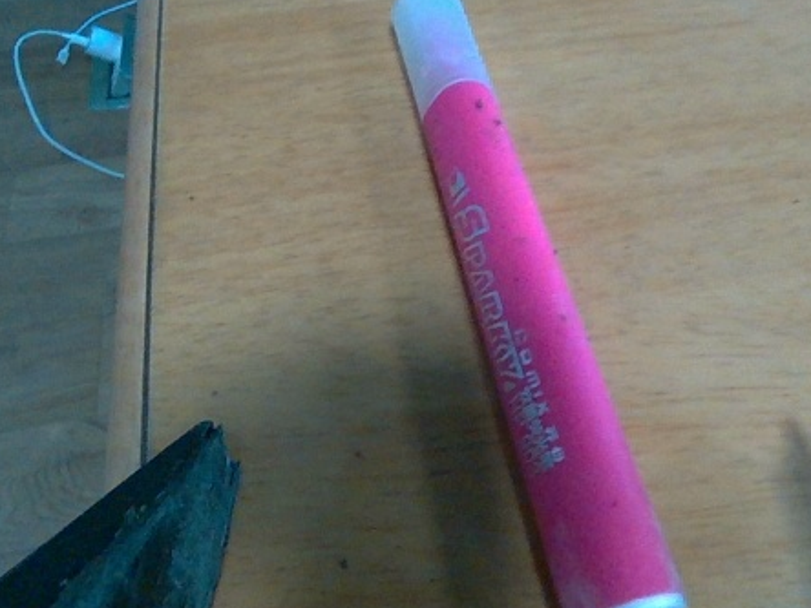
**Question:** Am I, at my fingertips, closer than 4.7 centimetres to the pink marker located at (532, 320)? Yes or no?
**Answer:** yes

